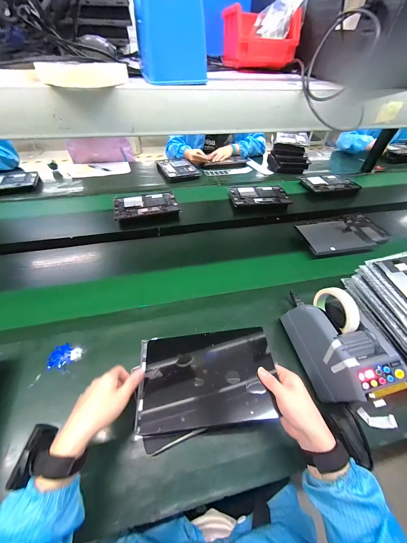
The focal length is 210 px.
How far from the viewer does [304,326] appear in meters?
0.47

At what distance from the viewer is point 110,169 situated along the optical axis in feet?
3.71

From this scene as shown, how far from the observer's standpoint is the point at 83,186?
1047 mm

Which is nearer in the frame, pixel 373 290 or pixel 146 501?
pixel 146 501

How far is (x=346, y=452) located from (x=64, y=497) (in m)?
0.39

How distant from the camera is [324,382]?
1.382 feet

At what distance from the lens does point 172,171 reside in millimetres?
1077

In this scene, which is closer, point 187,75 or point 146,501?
point 187,75

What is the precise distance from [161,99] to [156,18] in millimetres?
66

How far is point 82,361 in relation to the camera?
1.575 feet

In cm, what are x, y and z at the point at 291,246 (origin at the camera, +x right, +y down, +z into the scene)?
(35.6, -10.3, 85.0)

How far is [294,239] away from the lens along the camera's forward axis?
83.5 centimetres

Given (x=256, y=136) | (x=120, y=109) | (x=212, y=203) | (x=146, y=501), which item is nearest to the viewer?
(x=120, y=109)

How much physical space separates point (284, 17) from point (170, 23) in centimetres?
28.2

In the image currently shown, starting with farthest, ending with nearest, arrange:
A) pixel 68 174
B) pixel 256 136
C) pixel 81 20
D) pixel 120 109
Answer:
pixel 256 136, pixel 68 174, pixel 81 20, pixel 120 109

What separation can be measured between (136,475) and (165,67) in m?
0.62

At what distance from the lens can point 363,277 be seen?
1.843 ft

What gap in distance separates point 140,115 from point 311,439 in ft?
1.66

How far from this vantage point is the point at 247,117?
11.23 inches

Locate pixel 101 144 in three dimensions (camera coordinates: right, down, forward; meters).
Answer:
(-0.573, -0.711, 1.176)

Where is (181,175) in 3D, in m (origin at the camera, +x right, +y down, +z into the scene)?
(-0.112, -0.484, 1.059)

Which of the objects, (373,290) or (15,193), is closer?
(373,290)

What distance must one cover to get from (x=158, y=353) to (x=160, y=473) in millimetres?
513
